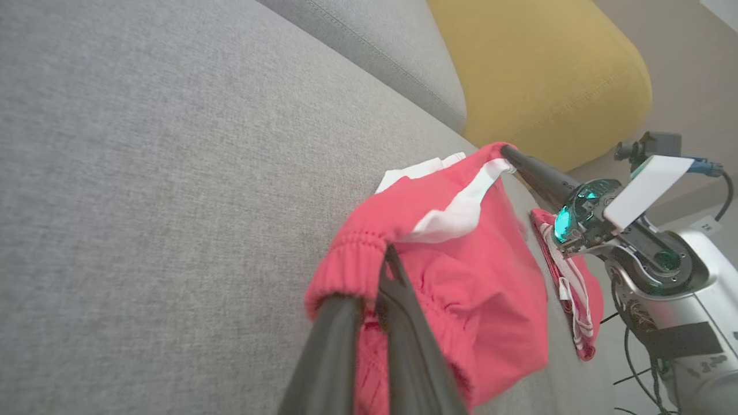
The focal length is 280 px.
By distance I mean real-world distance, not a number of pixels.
Operator: Please determine how far apart the spot at (572, 249) and the spot at (142, 343) are. Tell me briefly.
Robot: The distance is about 29.0 cm.
Operator: Is the separation between the spot at (320, 340) and the camera under 8.4 cm? Reply YES or NO.
Robot: YES
Operator: Say which is nearer to the lens: the spot at (142, 343) or the spot at (391, 173). Tell me briefly.
Robot: The spot at (142, 343) is the nearer one.
Operator: In three-dimensional space, how far apart are the spot at (320, 340) and the spot at (72, 396)? Tell me briefly.
Robot: About 8.2 cm, straight-line.
Operator: How far off is the spot at (147, 207) from the spot at (391, 173)? Tell me briefly.
Robot: That's roughly 15.8 cm.
Operator: Tell me the depth offset from the spot at (147, 207) to the spot at (631, 314). Tell me briefly.
Robot: Around 10.8 cm, I think.
Operator: Is the spot at (72, 396) nearer the camera than the spot at (572, 249) is? Reply YES or NO.
Robot: YES
